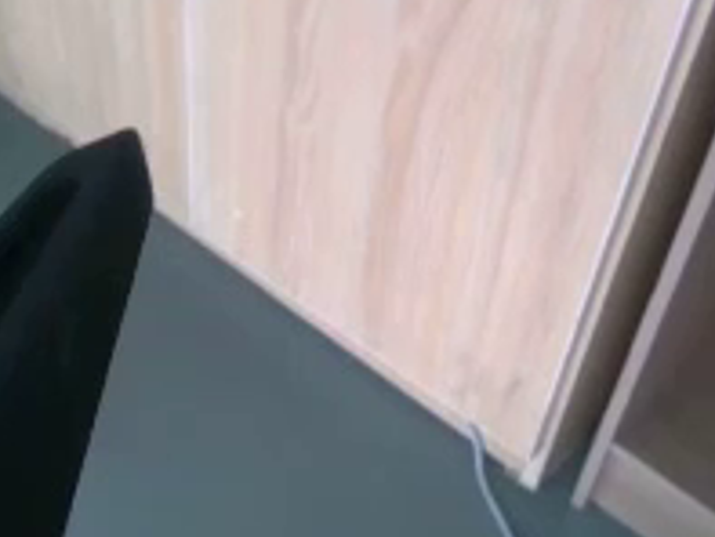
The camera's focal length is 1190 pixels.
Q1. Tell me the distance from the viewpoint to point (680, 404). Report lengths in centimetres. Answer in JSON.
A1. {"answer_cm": 99.9}

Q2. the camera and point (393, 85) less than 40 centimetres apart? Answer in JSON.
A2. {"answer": false}

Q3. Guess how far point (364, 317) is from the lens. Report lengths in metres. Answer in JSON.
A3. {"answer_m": 1.032}

